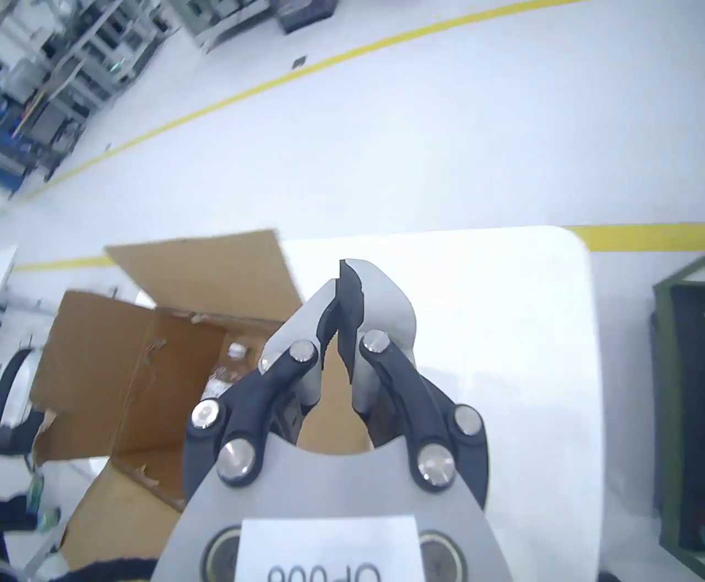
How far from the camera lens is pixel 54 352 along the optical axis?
316 mm

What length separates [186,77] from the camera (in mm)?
2594

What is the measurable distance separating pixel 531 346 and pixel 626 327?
763mm

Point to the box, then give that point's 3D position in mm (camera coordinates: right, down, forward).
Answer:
(133, 353), at (-322, 106, 392)

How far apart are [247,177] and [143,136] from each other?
1.812m

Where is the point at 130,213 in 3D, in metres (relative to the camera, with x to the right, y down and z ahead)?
(-1.776, -0.584, 2.134)

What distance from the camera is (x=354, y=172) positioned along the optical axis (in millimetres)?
1355

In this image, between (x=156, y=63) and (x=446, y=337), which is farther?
(x=156, y=63)

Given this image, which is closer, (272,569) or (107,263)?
(272,569)

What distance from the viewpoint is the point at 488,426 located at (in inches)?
12.88

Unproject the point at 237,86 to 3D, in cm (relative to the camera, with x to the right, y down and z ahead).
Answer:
(-88.5, -163.8, 211.7)

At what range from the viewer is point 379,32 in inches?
64.82

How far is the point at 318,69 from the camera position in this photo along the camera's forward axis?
1.760m

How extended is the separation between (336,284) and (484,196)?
3.786ft

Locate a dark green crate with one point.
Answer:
(680, 419)

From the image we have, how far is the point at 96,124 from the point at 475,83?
467.0cm

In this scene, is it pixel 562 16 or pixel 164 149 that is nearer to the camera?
pixel 562 16

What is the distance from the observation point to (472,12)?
55.21 inches

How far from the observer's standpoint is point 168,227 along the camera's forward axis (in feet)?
6.082
